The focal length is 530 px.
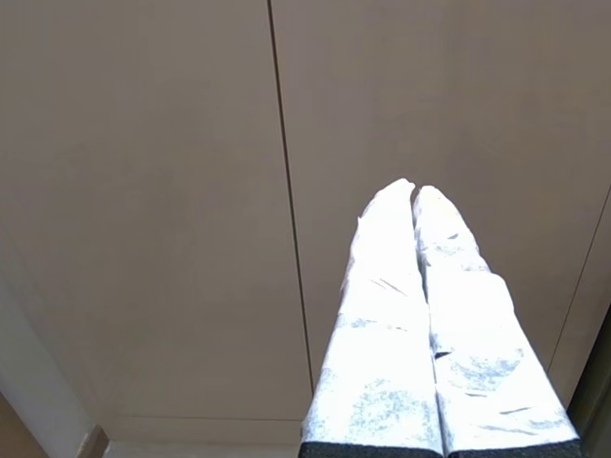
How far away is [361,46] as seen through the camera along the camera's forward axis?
2.029 feet

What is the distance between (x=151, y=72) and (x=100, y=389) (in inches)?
31.72

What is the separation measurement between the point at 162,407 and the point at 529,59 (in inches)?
41.56

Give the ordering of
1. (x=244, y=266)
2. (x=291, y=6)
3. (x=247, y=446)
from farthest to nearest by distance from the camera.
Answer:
1. (x=247, y=446)
2. (x=244, y=266)
3. (x=291, y=6)

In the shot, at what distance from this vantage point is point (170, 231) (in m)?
0.856

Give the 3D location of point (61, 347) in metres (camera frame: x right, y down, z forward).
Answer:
(-0.481, 0.237, 1.107)

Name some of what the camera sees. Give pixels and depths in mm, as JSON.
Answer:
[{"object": "beige cabinet doors", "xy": [87, 177], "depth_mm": 800}]

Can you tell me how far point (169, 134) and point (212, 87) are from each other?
0.098m

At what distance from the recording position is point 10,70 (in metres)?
0.697

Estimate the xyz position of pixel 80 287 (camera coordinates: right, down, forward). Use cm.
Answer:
(-39.1, 10.4, 97.4)

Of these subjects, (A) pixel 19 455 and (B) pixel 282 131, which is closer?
(B) pixel 282 131

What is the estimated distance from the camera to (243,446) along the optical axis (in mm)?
1318

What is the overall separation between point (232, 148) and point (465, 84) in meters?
0.318

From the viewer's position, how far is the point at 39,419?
1.143 metres

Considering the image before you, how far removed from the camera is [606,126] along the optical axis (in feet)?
2.107

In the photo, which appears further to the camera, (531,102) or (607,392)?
(607,392)

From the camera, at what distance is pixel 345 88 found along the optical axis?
0.657 m

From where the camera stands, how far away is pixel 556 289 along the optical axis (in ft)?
2.741
